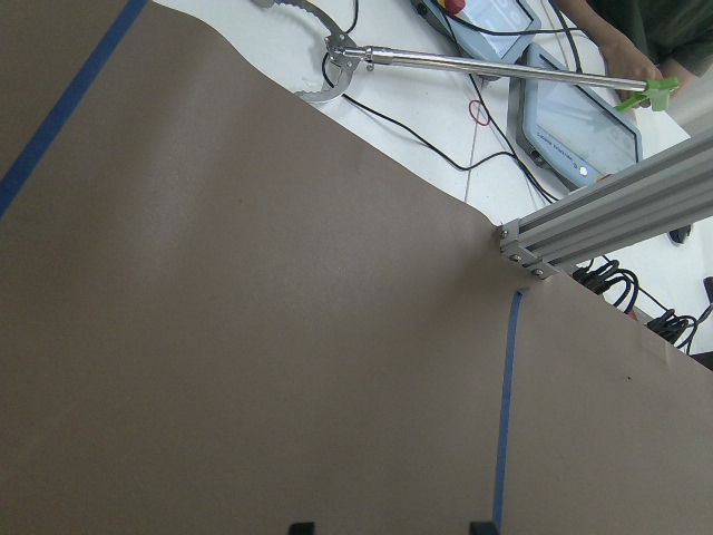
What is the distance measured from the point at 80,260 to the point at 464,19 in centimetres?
64.9

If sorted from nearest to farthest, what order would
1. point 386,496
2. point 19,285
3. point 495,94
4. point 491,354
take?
point 19,285 → point 386,496 → point 491,354 → point 495,94

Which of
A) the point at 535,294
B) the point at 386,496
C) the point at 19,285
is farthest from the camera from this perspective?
the point at 535,294

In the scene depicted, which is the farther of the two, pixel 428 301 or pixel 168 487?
pixel 428 301

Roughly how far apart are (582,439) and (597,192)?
23.6 cm

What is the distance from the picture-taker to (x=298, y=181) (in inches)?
15.79

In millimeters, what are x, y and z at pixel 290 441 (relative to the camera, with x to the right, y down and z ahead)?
(-43, 110, 334)

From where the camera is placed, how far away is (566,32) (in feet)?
3.198

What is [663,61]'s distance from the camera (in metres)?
1.291

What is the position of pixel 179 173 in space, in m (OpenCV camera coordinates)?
(-0.119, -0.065, 0.349)

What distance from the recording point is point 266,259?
1.200ft

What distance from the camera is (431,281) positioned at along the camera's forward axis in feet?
1.472

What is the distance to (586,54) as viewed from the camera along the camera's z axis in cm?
102.4

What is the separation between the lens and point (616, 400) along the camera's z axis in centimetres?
54.7

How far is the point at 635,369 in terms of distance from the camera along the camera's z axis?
585mm

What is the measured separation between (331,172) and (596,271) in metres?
0.445

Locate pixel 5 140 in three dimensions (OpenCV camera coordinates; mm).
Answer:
(-201, -74, 295)

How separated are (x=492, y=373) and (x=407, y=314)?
0.333ft

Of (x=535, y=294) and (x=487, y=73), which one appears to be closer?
(x=535, y=294)

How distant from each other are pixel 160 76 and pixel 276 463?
274 millimetres

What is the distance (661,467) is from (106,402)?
21.91 inches

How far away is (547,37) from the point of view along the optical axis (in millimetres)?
941
